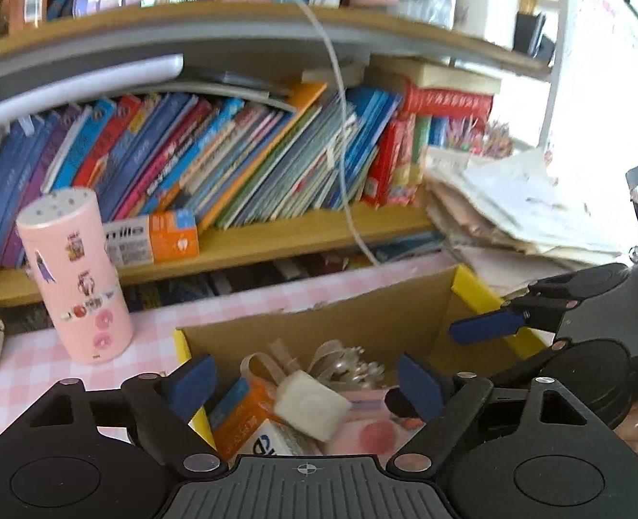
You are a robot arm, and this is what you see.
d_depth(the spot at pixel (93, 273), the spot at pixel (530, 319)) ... 8.6 cm
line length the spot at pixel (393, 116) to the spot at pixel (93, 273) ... 45.9 cm
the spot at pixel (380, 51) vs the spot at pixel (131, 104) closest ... the spot at pixel (131, 104)
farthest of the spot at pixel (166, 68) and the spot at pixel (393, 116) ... the spot at pixel (393, 116)
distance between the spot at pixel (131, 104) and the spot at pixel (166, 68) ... 11.2 cm
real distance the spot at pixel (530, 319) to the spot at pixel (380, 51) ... 52.8 cm
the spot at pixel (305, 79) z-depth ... 47.9 cm
